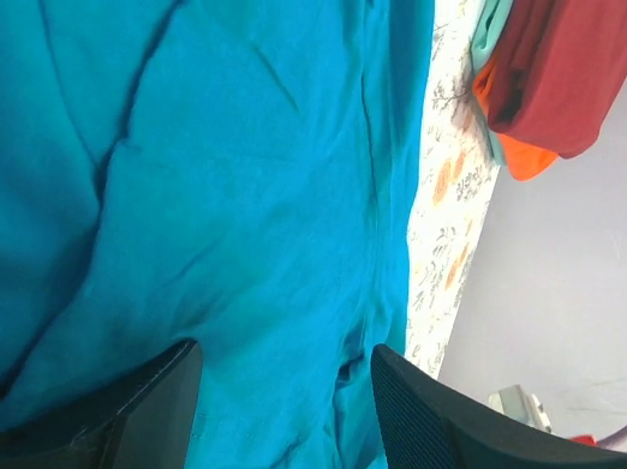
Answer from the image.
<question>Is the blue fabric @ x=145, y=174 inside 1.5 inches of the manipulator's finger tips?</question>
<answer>no</answer>
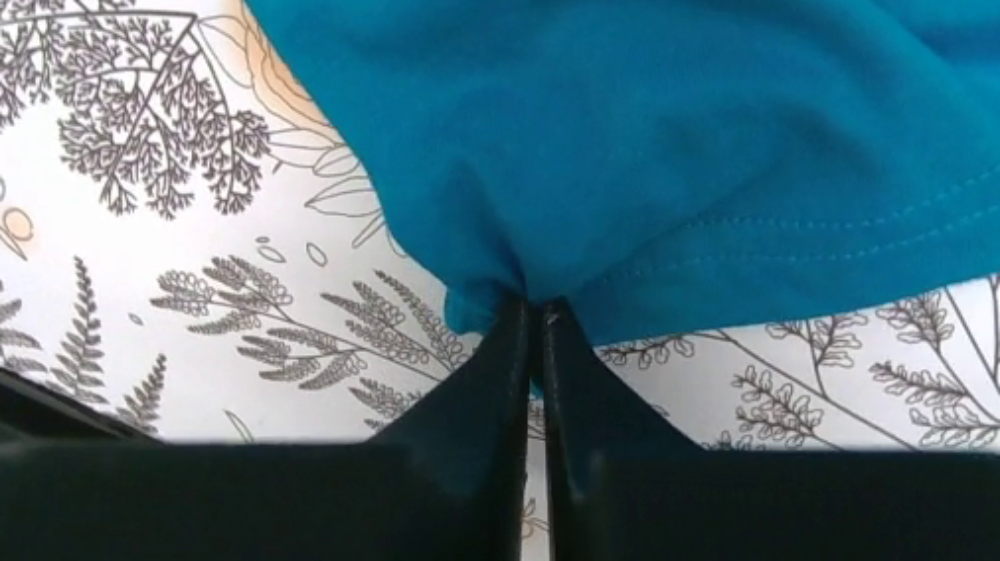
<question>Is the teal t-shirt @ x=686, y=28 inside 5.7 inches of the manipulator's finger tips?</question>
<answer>yes</answer>
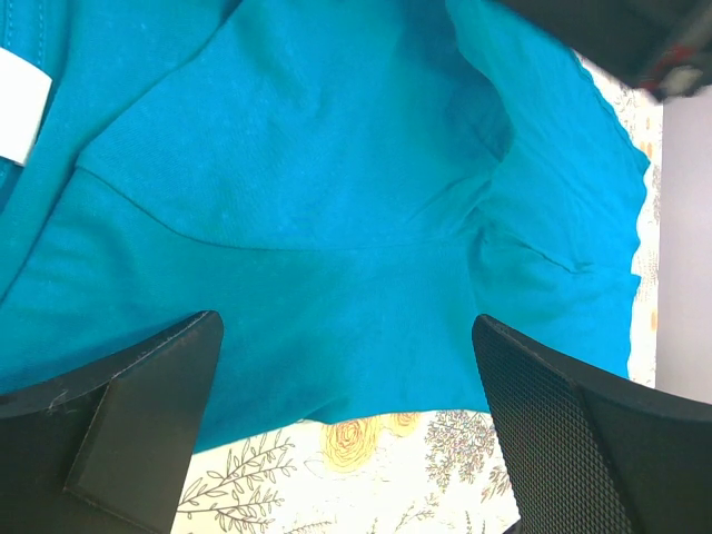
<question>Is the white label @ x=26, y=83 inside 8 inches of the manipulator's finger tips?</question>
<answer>yes</answer>
